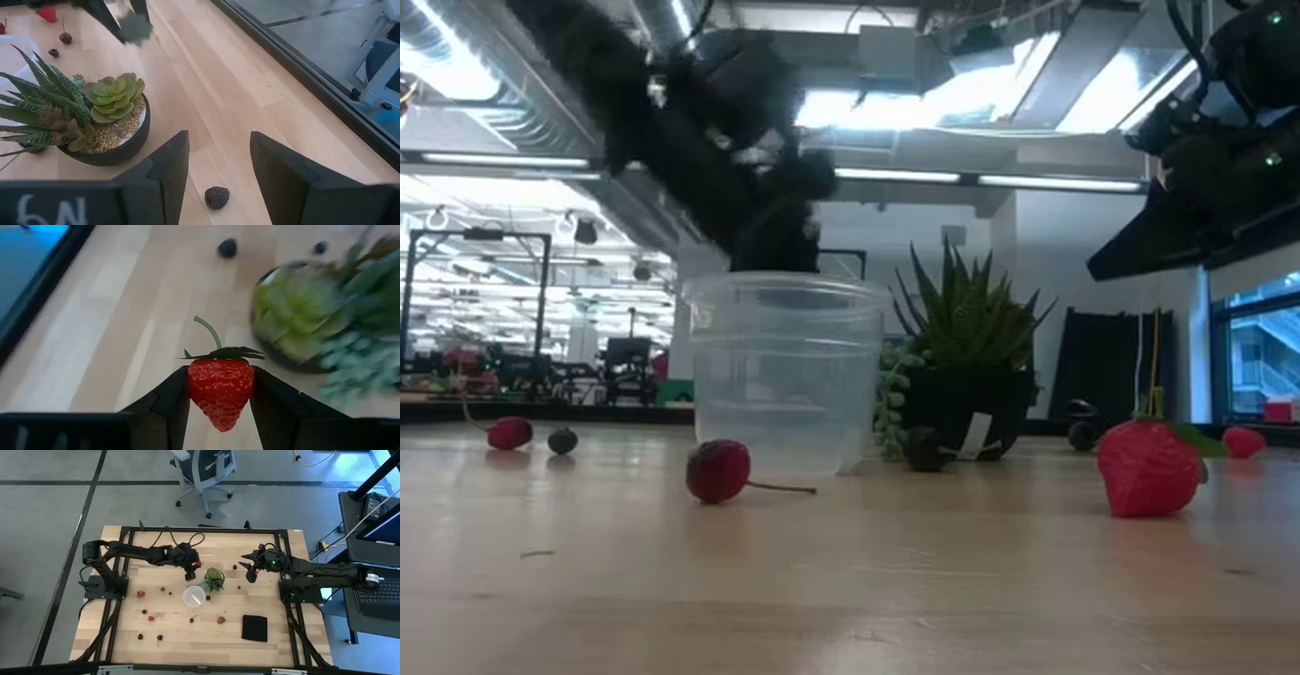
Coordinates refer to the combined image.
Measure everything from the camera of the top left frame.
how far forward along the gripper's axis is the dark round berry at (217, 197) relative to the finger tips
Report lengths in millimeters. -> 71 mm
